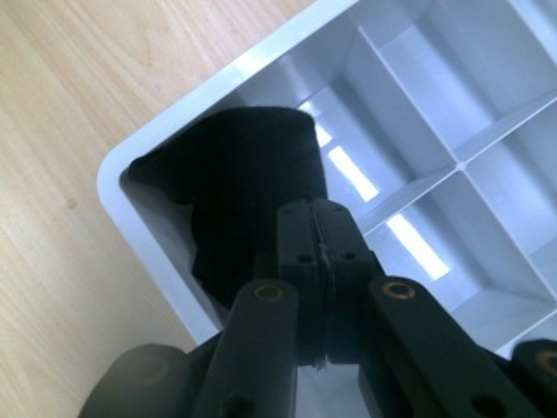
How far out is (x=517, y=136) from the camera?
0.213 meters

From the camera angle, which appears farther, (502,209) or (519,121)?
(502,209)

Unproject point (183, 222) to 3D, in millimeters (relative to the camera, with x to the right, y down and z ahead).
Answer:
(-45, 6, 179)

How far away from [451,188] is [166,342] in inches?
6.97

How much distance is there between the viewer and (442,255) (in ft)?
0.704

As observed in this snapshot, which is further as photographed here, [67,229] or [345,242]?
[67,229]

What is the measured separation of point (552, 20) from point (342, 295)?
0.233 metres

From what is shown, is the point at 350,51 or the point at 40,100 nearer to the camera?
the point at 350,51

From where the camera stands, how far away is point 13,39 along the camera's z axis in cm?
22.2

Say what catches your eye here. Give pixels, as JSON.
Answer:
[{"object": "cloth", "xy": [244, 185]}]

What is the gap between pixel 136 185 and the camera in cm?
15.0

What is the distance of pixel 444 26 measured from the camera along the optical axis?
20.7 centimetres

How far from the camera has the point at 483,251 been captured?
19.8 centimetres

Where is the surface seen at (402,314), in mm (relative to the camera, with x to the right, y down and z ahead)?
(21, 18, 64)

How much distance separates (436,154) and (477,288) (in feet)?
0.298

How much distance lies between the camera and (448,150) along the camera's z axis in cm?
16.2

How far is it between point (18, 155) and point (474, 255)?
0.887ft

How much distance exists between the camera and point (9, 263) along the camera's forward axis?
22.2 centimetres
